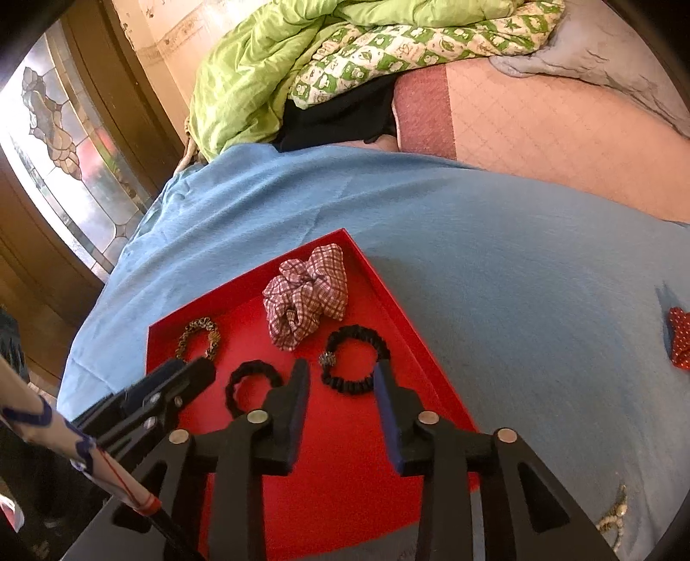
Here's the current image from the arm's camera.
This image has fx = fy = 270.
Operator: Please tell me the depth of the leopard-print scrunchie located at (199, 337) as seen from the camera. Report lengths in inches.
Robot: 9.7
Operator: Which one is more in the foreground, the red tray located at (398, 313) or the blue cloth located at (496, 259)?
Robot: red tray
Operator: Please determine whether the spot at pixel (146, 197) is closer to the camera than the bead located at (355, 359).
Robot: no
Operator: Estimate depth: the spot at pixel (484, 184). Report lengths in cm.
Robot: 30.5
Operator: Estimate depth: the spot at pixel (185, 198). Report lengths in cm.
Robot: 46.8
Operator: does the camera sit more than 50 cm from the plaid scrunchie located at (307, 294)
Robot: no
